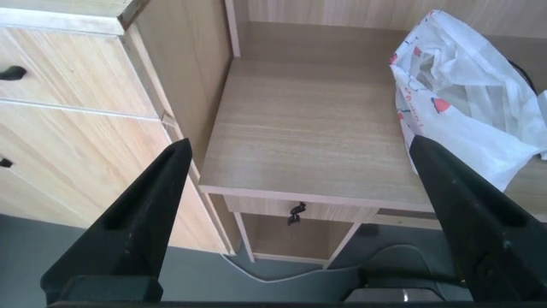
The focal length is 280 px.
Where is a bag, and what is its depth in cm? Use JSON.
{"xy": [462, 94], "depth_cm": 53.8}
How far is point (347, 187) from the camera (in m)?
0.433
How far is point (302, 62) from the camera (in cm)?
59.5
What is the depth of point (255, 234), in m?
0.951
